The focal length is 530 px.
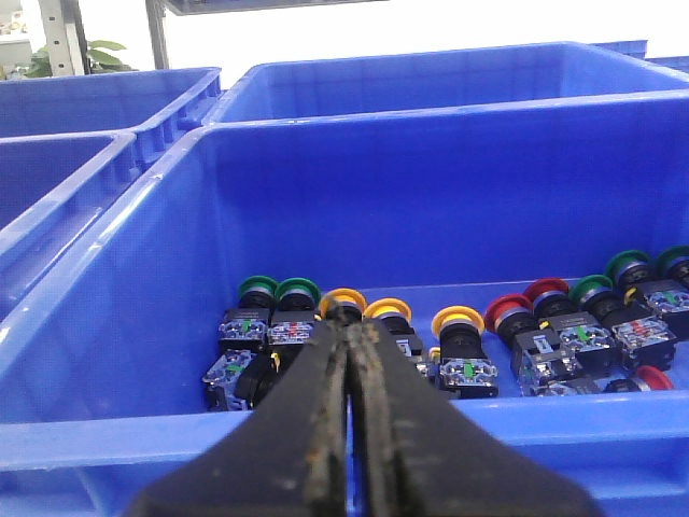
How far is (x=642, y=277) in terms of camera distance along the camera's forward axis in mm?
419

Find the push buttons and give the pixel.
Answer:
[465, 371]

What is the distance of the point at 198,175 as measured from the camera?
386mm

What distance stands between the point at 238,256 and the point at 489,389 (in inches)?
8.96

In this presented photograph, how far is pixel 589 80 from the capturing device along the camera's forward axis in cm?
62.3

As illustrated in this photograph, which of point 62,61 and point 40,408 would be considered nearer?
point 40,408

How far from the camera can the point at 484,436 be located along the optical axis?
0.07 metres

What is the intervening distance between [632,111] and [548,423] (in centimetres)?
34.3

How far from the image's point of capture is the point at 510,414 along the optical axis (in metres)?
0.14

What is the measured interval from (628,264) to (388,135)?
8.75 inches

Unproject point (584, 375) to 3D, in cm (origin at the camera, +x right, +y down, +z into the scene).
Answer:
(15.1, 8.9, 33.7)

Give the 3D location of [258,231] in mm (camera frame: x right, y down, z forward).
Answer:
(-74, -3, 448)

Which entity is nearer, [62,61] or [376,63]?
[376,63]

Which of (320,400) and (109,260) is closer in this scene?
(320,400)

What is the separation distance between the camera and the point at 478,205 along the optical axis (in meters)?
0.44

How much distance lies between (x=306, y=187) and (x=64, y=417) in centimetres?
26.4

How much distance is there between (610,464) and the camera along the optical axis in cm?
15.0

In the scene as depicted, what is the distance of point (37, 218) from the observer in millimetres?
281
